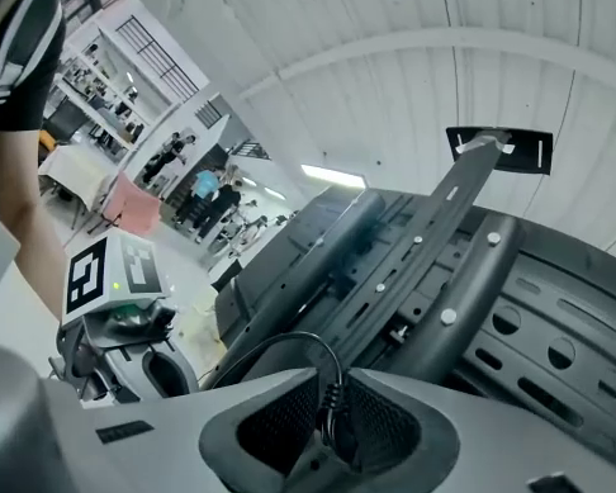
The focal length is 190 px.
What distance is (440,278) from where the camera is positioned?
0.662 feet

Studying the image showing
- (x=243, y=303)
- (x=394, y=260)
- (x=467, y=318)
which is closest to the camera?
(x=467, y=318)

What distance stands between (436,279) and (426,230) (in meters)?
0.084

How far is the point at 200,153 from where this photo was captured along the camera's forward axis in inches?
224.04

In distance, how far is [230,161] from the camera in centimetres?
651.3

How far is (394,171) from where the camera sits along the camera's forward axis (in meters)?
2.200

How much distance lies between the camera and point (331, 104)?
6.633 ft

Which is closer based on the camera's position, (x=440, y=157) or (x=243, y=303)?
(x=243, y=303)

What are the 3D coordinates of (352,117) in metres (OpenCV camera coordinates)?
(0.459, -1.464, 1.973)

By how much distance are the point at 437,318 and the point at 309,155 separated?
3.594 metres

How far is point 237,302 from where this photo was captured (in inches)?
23.09

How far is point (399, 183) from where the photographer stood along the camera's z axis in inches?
90.19

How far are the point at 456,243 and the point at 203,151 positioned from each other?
724.8cm

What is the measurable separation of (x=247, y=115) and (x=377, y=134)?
2.852m

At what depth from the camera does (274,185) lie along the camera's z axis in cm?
631.7

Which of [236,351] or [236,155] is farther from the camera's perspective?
[236,155]

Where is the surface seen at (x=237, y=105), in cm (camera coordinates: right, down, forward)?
(-141.4, -275.3, 340.1)

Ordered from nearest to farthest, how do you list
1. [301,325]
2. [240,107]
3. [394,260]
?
1. [394,260]
2. [301,325]
3. [240,107]

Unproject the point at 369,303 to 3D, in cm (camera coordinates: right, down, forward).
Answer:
(8.1, 7.5, 24.0)

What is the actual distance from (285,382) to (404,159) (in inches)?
93.52

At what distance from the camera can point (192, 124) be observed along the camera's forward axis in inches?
216.92

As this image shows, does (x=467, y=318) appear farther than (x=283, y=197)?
No
